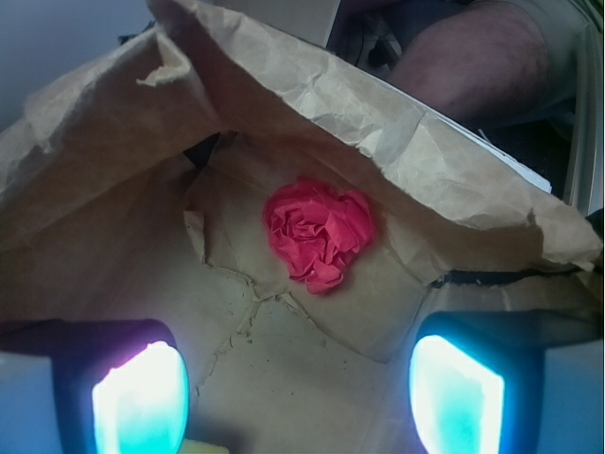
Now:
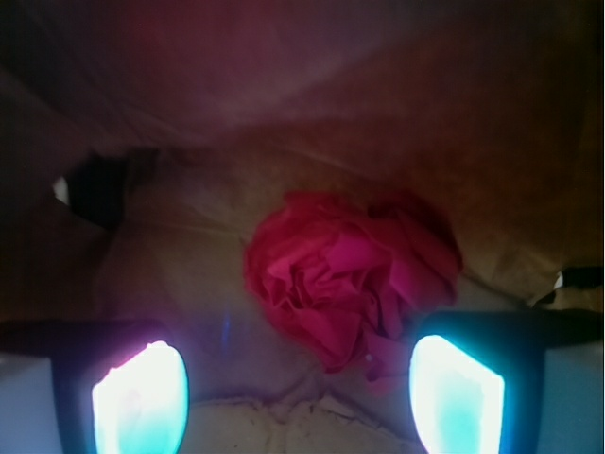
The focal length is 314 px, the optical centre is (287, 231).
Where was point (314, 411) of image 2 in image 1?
[277, 300]
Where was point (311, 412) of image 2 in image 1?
[275, 300]
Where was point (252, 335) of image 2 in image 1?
[257, 248]
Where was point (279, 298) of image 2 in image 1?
[276, 227]
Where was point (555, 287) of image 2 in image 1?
[443, 279]
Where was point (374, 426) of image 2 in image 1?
[308, 320]
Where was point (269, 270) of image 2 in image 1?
[275, 211]
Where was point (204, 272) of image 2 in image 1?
[242, 206]
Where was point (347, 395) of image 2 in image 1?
[298, 298]
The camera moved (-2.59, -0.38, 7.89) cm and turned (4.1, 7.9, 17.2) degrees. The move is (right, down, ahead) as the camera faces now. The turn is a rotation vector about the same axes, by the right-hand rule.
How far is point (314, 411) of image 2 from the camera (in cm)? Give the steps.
In image 1: (277, 300)
Lens distortion: small
With the camera's turn undone = (277, 300) rotated by (-4.1, -7.9, -17.2) degrees = (258, 331)
Disparity in y = 331 − 411 = -80 px
Pixels from centre = 331 − 231 = 100 px
Depth = (focal length × move down − pixels from centre × move ahead) / disparity = (314 × (-0.38) − 100 × 7.89) / (-80) = (-119.32 − 789) / (-80) = -908.32 / (-80) = 11.4 cm
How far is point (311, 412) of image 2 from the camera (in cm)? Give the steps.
In image 1: (275, 300)
Lens distortion: small
With the camera's turn undone = (275, 300) rotated by (-4.1, -7.9, -17.2) degrees = (256, 332)
Disparity in y = 332 − 412 = -80 px
Pixels from centre = 332 − 231 = 101 px
Depth = (focal length × move down − pixels from centre × move ahead) / disparity = (314 × (-0.38) − 101 × 7.89) / (-80) = (-119.32 − 796.89) / (-80) = -916.21 / (-80) = 11.5 cm
